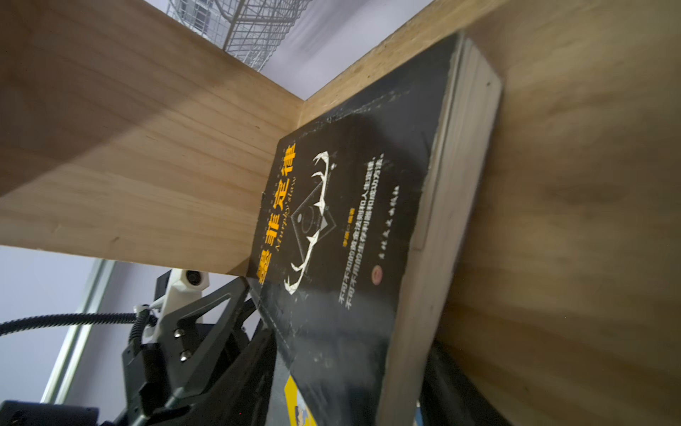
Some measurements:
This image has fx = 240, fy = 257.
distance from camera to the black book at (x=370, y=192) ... 9.4 cm
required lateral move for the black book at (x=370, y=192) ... right
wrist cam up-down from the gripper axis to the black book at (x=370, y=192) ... 4.9 cm up
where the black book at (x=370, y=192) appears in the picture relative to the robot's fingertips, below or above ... above
